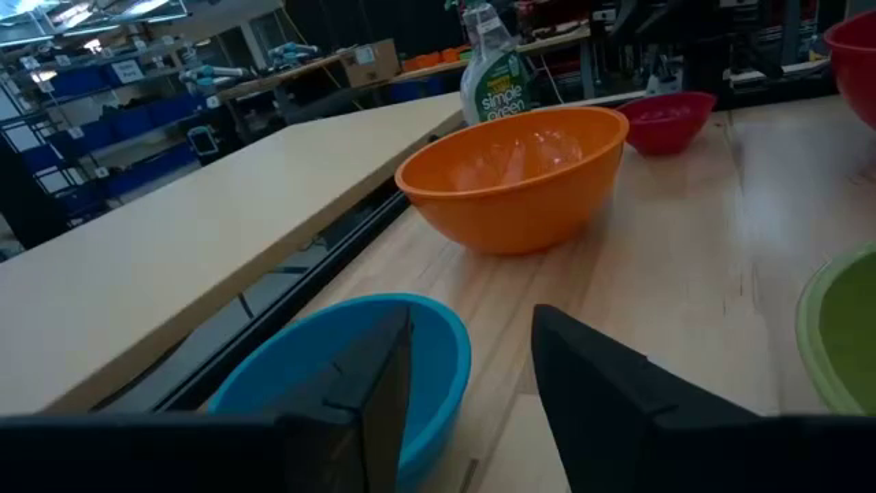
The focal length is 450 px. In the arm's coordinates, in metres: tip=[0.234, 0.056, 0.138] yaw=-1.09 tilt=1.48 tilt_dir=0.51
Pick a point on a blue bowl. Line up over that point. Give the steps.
Blue bowl: pixel (433, 359)
Going straight down, the gripper lands: below the image
Error right in the image ≈ -0.044 m
Error up in the image ≈ 0.129 m
Image right, in the arm's axes = (cos(yaw), sin(yaw)) = (cos(-1.09), sin(-1.09)) = (0.462, -0.887)
Image up, in the arm's axes = (-sin(yaw), cos(yaw)) = (0.887, 0.462)
Move = error right × image right + error up × image up = -0.044 × (0.462, -0.887) + 0.129 × (0.887, 0.462) = (0.094, 0.099) m
Goal = tip + move = (0.234, 0.056) + (0.094, 0.099) = (0.328, 0.155) m
Length of the move = √(0.094² + 0.099²) = 0.137 m
Lined up before moving (within 0.02 m)? 0.137 ≥ 0.02, so no
